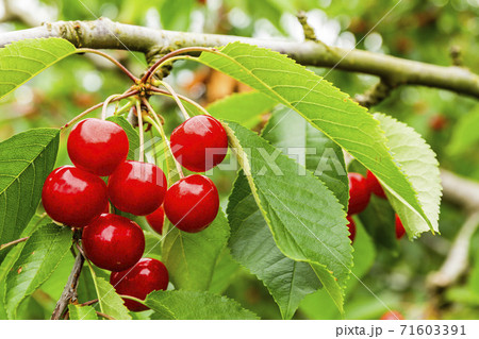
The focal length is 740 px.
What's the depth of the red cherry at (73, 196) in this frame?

241 mm

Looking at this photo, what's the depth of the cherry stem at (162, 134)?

269 mm

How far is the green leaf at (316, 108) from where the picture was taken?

253 mm

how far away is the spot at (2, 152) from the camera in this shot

258 mm

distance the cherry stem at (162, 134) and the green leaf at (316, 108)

57 mm

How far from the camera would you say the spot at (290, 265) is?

265 mm

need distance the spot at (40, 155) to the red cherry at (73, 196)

33 mm

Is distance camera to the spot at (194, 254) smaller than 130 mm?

nope

